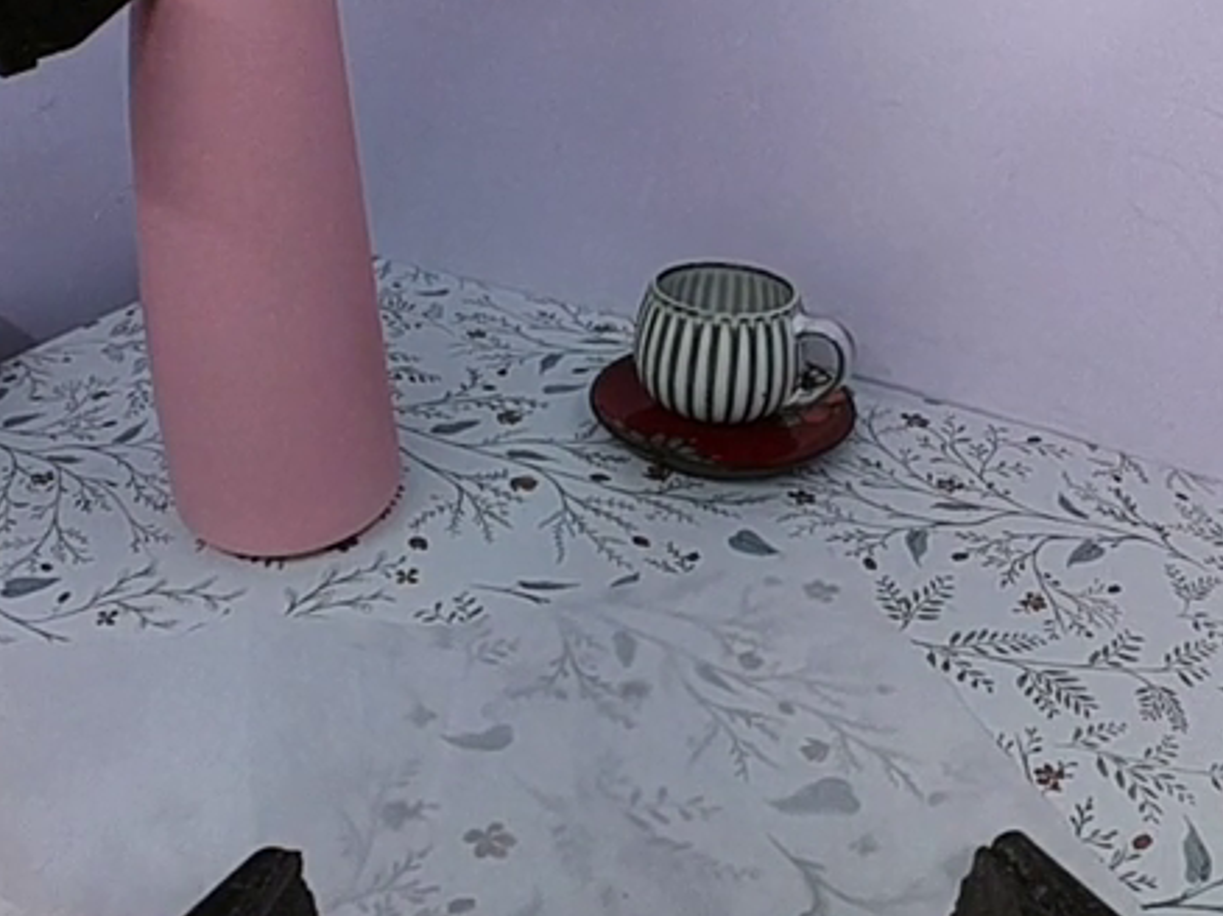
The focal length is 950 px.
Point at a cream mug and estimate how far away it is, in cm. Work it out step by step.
Location: (724, 330)
Endpoints: (638, 343), (853, 343)
Size in the image = 853 − 638 = 215 px
Physical size ≈ 12.2 cm
Depth = focal length × physical size ÷ size in the image = 950 × 12.2 ÷ 215 = 53.9 cm
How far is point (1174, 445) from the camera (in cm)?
53.9
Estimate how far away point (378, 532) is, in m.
0.469
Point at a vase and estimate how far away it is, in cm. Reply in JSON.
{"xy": [272, 389], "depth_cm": 39.6}
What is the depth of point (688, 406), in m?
0.534
